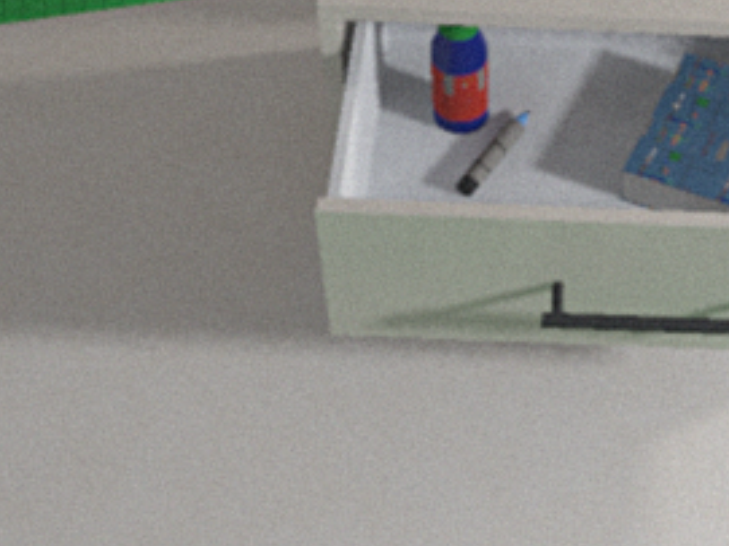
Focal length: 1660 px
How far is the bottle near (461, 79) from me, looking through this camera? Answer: 1.23 meters
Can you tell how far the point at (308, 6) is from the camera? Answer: 1.62 meters
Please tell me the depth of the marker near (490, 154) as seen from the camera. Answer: 1.25 meters
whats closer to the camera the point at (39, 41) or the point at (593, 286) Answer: The point at (593, 286)
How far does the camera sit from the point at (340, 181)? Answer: 1.11 meters
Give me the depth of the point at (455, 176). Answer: 1.25 meters
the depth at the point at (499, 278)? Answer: 1.10 meters
